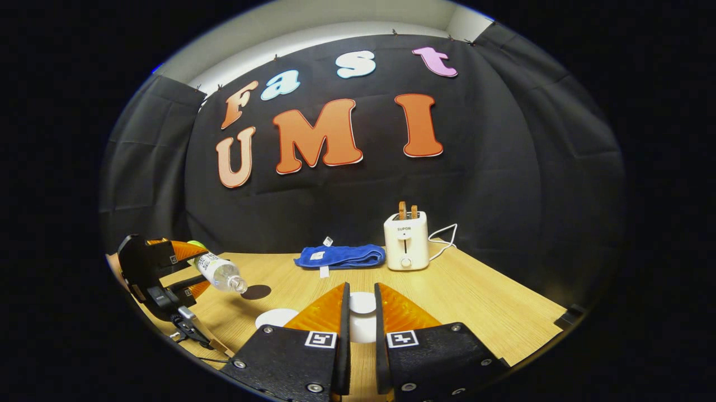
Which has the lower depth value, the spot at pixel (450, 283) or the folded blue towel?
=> the spot at pixel (450, 283)
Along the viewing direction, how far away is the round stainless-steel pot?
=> not in this picture
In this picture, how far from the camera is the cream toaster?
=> 16.6 in
